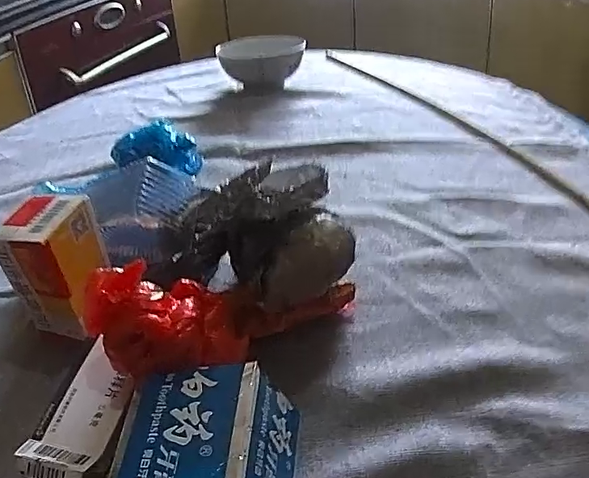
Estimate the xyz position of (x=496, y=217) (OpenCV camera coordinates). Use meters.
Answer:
(0.158, -0.023, 0.370)

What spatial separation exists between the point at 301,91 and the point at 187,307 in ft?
1.511

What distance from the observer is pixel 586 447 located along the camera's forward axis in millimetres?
201

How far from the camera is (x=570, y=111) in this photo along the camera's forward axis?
141.0cm

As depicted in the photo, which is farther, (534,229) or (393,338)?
(534,229)

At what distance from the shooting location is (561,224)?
1.198 feet

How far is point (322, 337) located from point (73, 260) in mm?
145

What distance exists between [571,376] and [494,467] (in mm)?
80

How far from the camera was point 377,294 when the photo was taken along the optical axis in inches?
11.85

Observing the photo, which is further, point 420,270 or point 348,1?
point 348,1

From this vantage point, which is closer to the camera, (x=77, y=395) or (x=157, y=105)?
(x=77, y=395)

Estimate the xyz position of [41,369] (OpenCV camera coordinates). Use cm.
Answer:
(-15.2, 7.2, 26.3)

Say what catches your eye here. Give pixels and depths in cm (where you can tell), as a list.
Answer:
- blue toothpaste carton (206, 464): 16.9 cm
- thin long stick (534, 166): 44.4 cm
- white ceramic bowl (260, 60): 59.4 cm
- blue crinkled wrapper (157, 149)
- crumpled red plastic bag (170, 315): 21.7 cm
- long white barcoded box (77, 424): 21.2 cm

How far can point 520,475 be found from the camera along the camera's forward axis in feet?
0.639

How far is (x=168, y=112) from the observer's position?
0.593m

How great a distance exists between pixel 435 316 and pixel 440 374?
4.6 centimetres

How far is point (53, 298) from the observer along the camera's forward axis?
25.6cm

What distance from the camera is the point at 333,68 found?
2.347ft
